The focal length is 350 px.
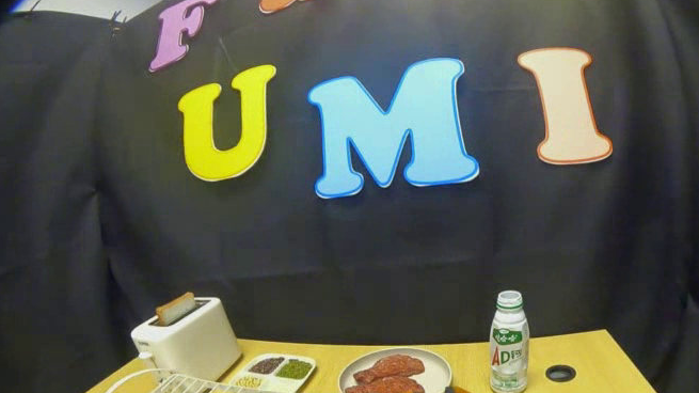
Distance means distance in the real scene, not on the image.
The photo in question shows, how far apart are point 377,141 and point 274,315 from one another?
0.497 meters

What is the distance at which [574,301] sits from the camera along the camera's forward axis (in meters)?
0.551

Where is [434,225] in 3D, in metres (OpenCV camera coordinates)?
(0.159, 0.062, 0.639)

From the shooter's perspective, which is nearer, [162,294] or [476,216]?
[476,216]

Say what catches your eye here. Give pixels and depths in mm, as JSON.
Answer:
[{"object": "white toaster", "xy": [189, 340], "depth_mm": 543}]

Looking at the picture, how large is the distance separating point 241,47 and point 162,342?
2.446 ft

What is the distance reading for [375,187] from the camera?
2.216 ft

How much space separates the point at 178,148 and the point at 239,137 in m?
0.205

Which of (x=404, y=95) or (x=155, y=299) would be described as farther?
(x=155, y=299)

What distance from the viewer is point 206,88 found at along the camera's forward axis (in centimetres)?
80.5

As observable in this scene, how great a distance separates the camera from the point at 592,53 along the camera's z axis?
52.8 cm

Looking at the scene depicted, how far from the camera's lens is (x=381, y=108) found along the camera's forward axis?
66.8 centimetres

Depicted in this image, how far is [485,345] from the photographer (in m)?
0.571

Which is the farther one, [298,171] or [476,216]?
[298,171]

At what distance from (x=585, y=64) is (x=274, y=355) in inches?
36.39

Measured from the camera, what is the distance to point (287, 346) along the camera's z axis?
0.709 metres

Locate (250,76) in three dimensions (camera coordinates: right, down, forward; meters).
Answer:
(-0.247, -0.328, 0.765)

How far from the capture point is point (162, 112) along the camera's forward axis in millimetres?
857
